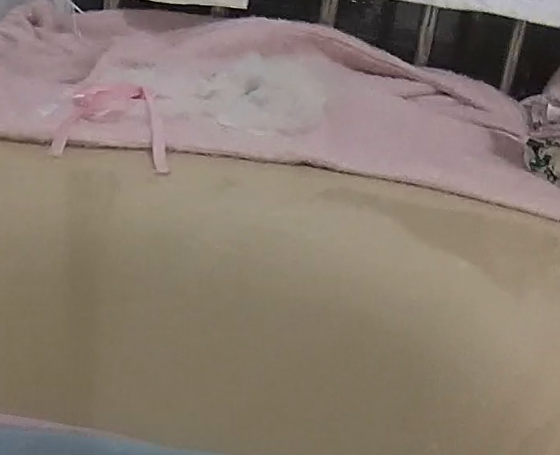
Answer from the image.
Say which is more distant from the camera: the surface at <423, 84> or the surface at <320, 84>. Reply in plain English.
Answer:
The surface at <423, 84>, it's more distant.
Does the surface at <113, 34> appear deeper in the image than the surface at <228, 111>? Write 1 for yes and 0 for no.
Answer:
1
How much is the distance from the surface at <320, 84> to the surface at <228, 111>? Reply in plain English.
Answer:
Somewhere around 3.7 inches.
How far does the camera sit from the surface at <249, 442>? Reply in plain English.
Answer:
Around 7.6 inches.
